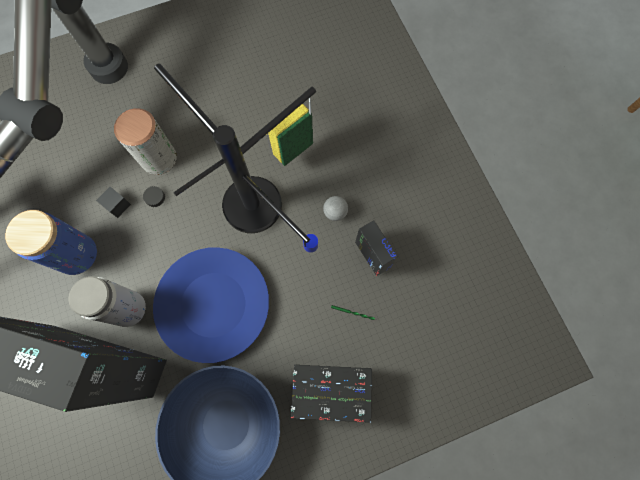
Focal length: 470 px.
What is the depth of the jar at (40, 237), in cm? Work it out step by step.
Real size: about 14.2 cm
Opposite edges: (9, 225), (94, 259)
Apparent size = sqrt((94 - 9)^2 + (259 - 225)^2) = 92 px
Distance = focal length * real size / apparent size = 470 * 14.2 / 92 = 72.5 cm
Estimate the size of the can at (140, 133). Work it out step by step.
Real size: about 12.7 cm
Opposite edges: (123, 112), (169, 170)
Apparent size = sqrt((169 - 123)^2 + (170 - 112)^2) = 74 px
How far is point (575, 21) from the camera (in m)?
1.849
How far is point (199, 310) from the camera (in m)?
0.775
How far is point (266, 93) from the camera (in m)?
0.891
